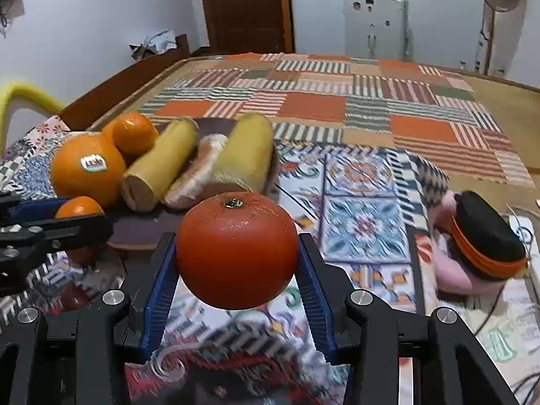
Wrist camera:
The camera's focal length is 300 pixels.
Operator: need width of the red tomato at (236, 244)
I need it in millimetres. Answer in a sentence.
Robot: The width across the red tomato at (236, 244) works out to 45 mm.
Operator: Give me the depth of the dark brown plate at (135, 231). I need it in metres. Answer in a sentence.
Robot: The estimated depth of the dark brown plate at (135, 231) from the camera is 0.217 m.
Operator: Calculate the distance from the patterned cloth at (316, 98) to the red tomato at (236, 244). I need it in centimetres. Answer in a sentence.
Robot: The estimated distance from the red tomato at (236, 244) to the patterned cloth at (316, 98) is 82.0 cm.
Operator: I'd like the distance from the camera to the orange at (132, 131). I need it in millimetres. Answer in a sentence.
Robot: The z-distance from the camera to the orange at (132, 131) is 236 mm.
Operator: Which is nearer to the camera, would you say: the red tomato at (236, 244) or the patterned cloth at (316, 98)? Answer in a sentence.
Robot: Between the red tomato at (236, 244) and the patterned cloth at (316, 98), the one that comes first in depth is the red tomato.
